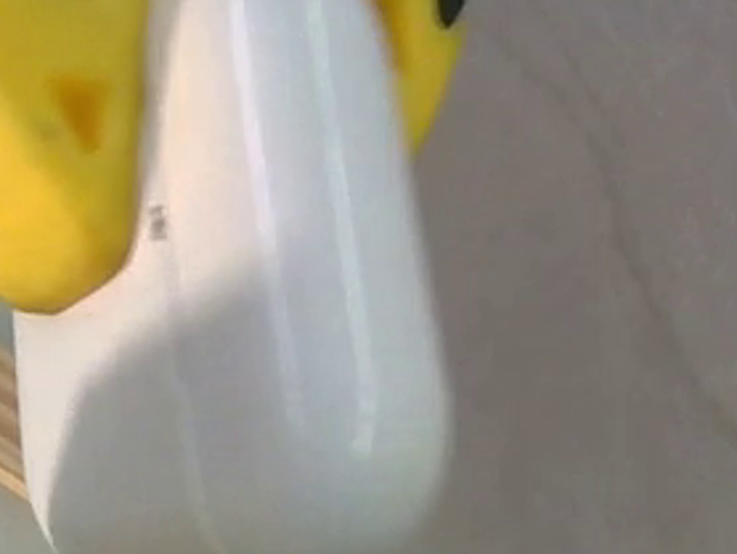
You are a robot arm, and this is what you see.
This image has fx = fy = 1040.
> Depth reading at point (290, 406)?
7.9 cm
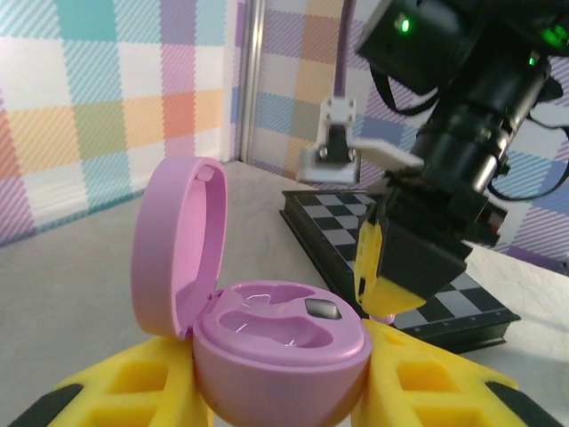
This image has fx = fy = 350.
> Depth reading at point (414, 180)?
21.8 cm
